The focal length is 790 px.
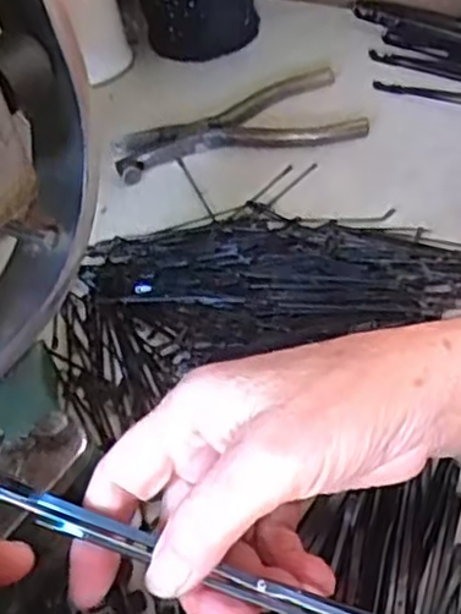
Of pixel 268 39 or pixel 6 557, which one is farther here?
pixel 268 39

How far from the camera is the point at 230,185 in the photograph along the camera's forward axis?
1.589ft

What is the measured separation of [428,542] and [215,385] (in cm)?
10.9

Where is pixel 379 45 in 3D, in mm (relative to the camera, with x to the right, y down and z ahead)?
(108, -188, 575)

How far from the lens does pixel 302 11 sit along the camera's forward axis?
0.646 m

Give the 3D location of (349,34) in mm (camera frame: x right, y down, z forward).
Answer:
(89, -202, 595)

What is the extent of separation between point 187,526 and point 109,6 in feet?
1.501

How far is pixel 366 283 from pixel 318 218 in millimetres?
70

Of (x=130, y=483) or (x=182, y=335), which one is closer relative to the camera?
(x=130, y=483)

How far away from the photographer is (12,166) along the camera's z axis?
0.219 meters

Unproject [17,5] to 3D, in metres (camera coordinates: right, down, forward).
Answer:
(-0.062, -0.089, 0.246)

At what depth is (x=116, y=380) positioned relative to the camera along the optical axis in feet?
1.235

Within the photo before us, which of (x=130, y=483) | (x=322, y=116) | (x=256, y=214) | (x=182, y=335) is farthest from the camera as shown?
(x=322, y=116)

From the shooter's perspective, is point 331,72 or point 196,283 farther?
point 331,72

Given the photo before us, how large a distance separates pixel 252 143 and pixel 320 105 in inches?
2.24

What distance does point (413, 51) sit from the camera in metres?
0.562

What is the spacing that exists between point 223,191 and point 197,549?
0.286m

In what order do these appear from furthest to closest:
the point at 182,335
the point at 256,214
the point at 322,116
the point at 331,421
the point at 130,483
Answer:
the point at 322,116
the point at 256,214
the point at 182,335
the point at 130,483
the point at 331,421

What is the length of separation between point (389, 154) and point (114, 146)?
177 millimetres

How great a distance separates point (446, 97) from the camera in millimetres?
516

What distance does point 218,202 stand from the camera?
474 mm

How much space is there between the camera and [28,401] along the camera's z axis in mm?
356

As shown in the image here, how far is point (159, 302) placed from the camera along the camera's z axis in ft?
1.332
